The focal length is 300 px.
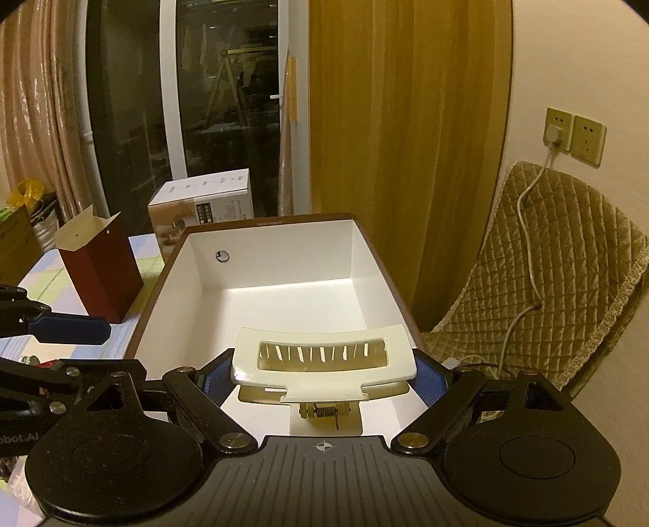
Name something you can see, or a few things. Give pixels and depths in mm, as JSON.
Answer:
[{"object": "white container", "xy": [284, 260], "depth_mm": 450}, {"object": "cream hair clip", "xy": [322, 359], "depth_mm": 131}]

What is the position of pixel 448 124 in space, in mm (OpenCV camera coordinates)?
(289, -361, 595)

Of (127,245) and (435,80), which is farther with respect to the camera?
(435,80)

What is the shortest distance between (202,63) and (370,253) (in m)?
1.66

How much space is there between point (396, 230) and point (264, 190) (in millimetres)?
1264

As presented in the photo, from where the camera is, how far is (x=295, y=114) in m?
0.85

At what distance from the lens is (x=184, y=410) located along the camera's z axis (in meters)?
0.07

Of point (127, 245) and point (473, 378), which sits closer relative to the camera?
point (473, 378)

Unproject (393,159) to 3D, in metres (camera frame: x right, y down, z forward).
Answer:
(0.156, -0.270, 0.633)

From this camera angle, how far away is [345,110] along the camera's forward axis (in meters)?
0.56

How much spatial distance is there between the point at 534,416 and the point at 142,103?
196.1 centimetres

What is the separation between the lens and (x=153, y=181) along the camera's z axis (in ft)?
5.26

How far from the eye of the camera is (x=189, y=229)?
40.1 cm

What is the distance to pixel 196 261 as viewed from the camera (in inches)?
16.83

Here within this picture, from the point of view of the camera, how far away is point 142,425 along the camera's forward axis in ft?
0.18

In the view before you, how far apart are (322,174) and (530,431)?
641 millimetres

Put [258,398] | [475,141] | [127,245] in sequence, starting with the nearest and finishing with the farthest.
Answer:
[258,398] < [127,245] < [475,141]

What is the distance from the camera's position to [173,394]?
0.07 m
